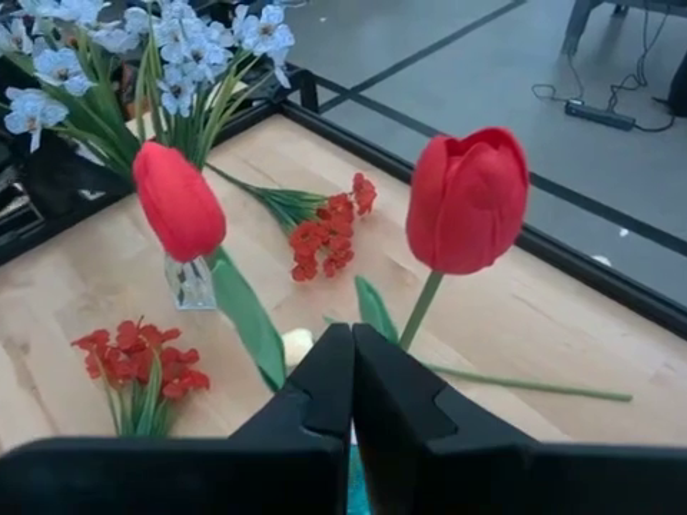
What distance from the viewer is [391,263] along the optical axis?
1.769 ft

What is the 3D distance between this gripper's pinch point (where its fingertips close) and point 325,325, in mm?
381

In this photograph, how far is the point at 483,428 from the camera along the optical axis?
62 mm

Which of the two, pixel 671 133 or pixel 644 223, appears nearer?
pixel 644 223

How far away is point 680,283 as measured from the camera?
62.33 inches

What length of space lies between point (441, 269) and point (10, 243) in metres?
0.617

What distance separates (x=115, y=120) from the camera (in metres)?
0.387

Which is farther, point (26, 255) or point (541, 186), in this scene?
point (541, 186)

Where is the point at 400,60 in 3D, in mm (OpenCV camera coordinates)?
(324, -1145, 2732)

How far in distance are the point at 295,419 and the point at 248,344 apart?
13.8 centimetres

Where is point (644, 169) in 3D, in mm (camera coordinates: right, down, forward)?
(1218, -357, 1964)

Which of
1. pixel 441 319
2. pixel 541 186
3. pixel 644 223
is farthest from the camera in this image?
pixel 541 186

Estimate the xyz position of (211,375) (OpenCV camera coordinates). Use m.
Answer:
(-0.132, 0.117, 0.451)

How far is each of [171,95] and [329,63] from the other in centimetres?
263.2

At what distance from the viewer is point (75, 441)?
0.109ft

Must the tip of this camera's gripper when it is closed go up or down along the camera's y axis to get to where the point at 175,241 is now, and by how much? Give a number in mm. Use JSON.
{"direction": "up", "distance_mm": 25}

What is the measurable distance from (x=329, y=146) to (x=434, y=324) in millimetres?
342

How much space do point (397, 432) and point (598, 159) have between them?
227.0 cm

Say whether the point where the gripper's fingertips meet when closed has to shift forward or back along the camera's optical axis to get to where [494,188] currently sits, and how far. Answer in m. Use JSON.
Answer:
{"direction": "forward", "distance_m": 0.019}

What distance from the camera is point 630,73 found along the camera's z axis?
2447 millimetres

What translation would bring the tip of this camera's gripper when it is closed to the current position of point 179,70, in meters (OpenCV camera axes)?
(-0.128, -0.162, 0.237)

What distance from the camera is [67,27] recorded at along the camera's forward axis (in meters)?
0.347

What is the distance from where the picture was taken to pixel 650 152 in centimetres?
203.8

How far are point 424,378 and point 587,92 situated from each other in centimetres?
271.1

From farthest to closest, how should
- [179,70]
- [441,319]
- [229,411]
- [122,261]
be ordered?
[122,261] > [441,319] > [229,411] > [179,70]

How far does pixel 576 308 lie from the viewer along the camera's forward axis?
0.487 metres

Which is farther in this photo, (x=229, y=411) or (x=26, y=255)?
(x=26, y=255)
